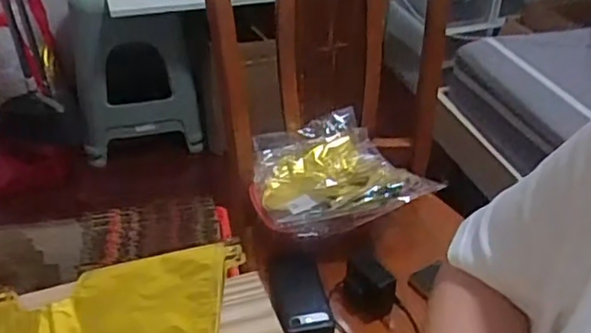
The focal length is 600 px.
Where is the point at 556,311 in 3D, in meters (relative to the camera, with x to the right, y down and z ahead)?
(0.157, 0.087, 0.364)

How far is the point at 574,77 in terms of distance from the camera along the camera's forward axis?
202.0cm

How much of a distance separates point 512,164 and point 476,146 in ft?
0.47

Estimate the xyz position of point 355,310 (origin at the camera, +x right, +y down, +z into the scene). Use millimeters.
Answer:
(93, 224, 941)

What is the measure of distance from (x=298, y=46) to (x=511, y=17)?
1.96m

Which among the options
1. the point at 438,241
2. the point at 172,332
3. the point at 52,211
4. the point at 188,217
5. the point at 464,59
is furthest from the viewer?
the point at 52,211

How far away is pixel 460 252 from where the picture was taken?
17.41 inches

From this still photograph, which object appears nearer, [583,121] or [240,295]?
[240,295]

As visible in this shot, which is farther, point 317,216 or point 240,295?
point 317,216

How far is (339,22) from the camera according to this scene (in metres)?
1.13

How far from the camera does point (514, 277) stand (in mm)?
391

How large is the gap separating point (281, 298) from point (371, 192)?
22.8 cm

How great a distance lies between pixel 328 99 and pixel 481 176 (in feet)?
3.15

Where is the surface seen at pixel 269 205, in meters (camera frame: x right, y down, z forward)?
(-0.043, 0.064, 1.003)

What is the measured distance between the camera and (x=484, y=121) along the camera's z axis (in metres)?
1.98

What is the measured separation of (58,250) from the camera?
877mm

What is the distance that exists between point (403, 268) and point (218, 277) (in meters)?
0.61

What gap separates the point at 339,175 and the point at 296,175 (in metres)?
0.08

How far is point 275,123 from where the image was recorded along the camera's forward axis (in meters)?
2.39

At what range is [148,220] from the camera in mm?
937

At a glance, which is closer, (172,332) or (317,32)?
(172,332)

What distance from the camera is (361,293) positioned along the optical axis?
95.8 centimetres

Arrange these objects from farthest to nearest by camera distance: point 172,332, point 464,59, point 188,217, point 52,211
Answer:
point 52,211 > point 464,59 > point 188,217 > point 172,332
